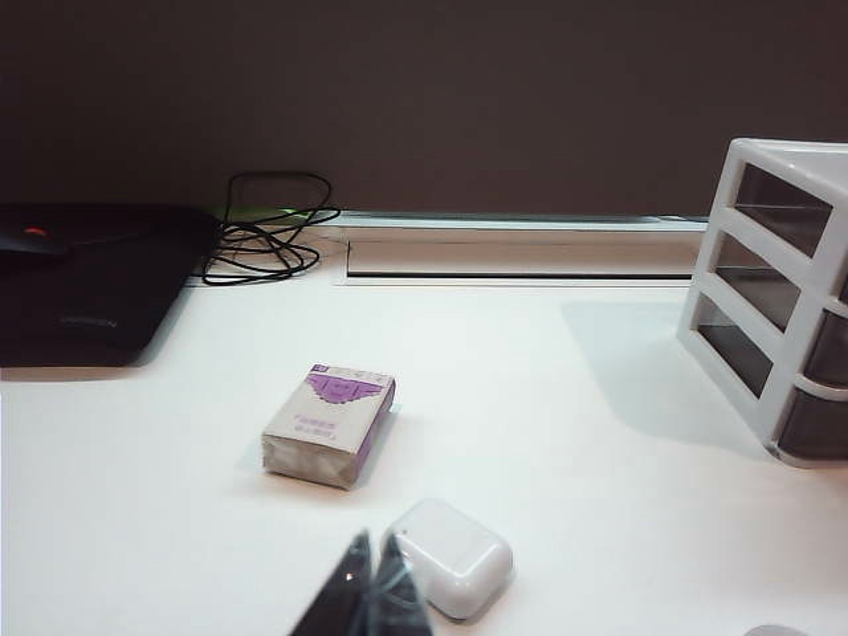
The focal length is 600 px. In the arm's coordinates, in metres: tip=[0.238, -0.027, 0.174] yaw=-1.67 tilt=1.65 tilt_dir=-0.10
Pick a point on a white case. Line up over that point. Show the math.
White case: pixel (451, 555)
Going straight down, the gripper lands: below the picture
Offset right in the picture ~ 0.020 m
Offset up in the picture ~ 0.130 m
Picture right, in the arm's axes = (cos(yaw), sin(yaw)) = (cos(-1.67), sin(-1.67)) = (-0.099, -0.995)
Picture up, in the arm's axes = (-sin(yaw), cos(yaw)) = (0.995, -0.099)
Move = offset right * picture right + offset up * picture up = 0.020 * (-0.099, -0.995) + 0.130 * (0.995, -0.099) = (0.127, -0.033) m
Target = tip + move = (0.238, -0.027) + (0.127, -0.033) = (0.365, -0.060) m
Length of the move = sqrt(0.127**2 + (-0.033)**2) = 0.131 m
Already lined up (within 0.02 m)? 0.131 >= 0.02, so no
